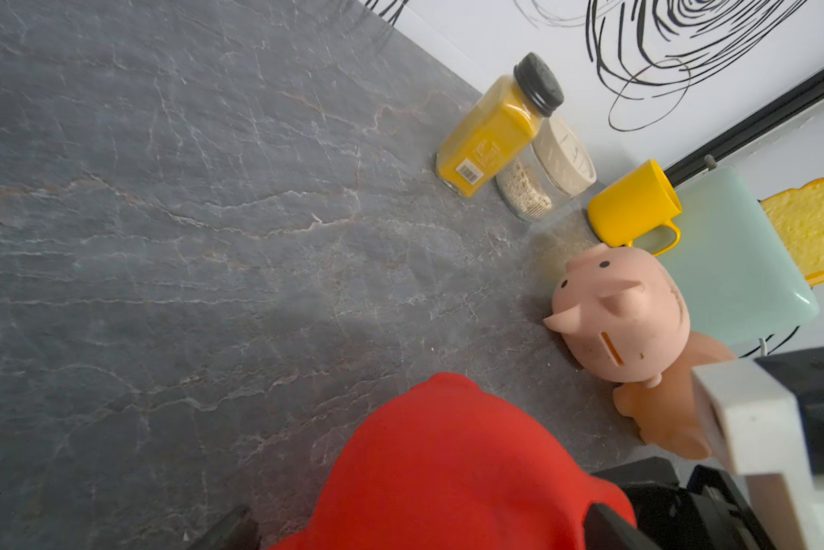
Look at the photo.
Before I pick it up, is the yellow spice bottle wider than 3cm?
Options: Yes | No

Yes

How far is the beige lid from where the picture was taken?
Options: 21.6cm | 33.0cm

33.0cm

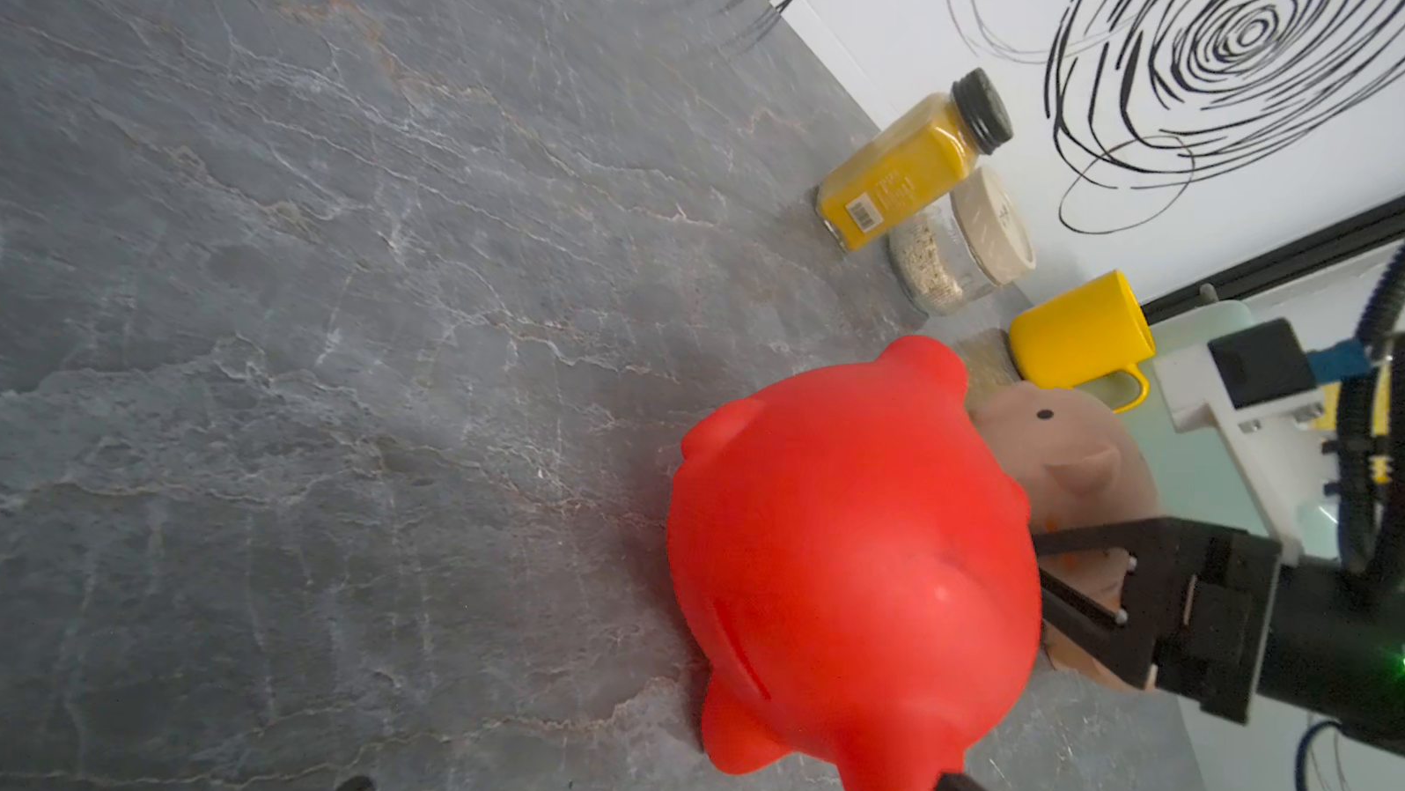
How far is the beige lid from where the picture was taken?
Options: 39.5cm | 19.9cm

39.5cm

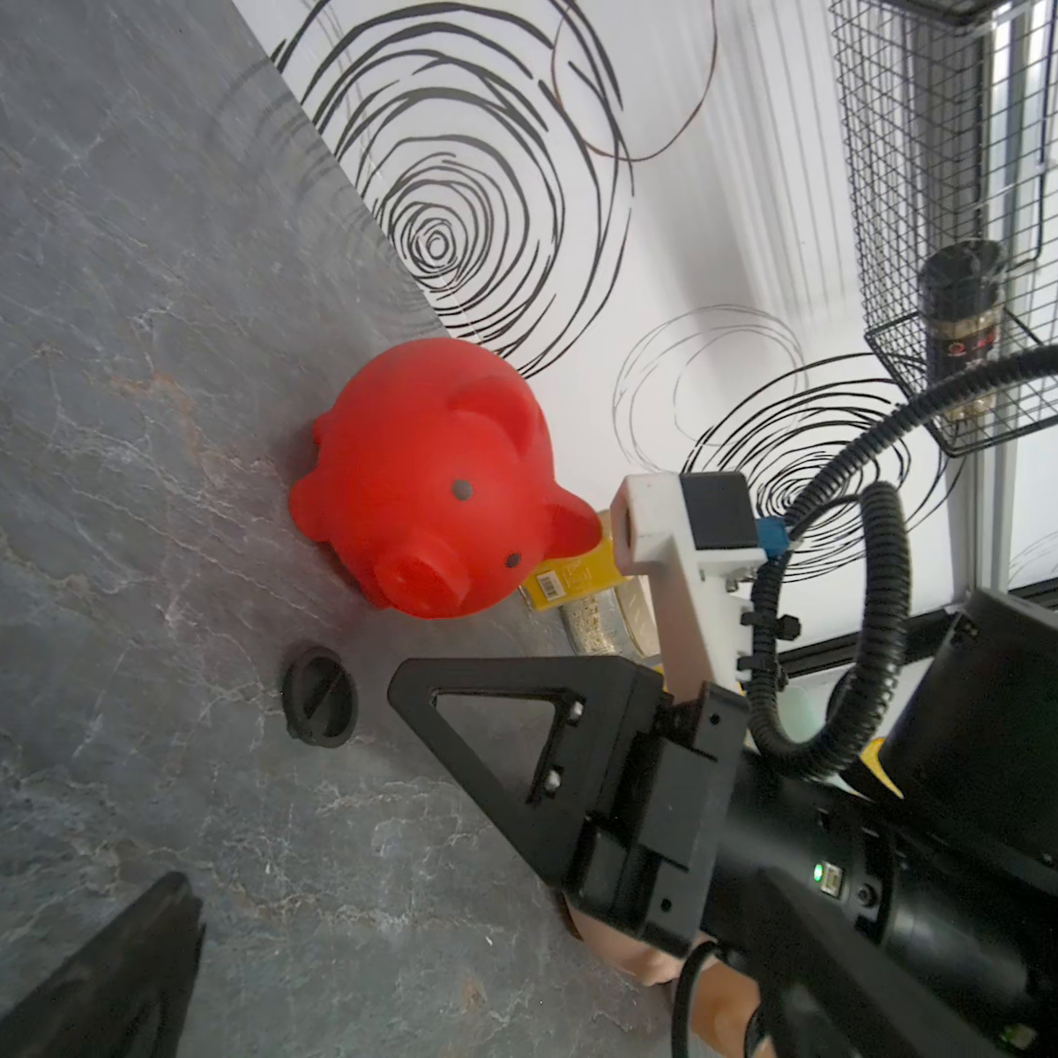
How far is the red piggy bank from where the picture was taken?
Options: 39.6cm | 73.9cm | 21.2cm

21.2cm

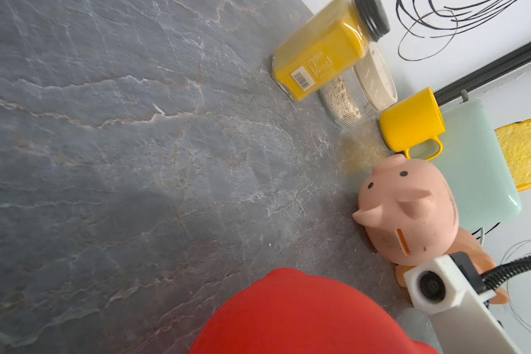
How far is the beige lid from where the picture was taken?
Options: 57.8cm | 31.5cm

31.5cm

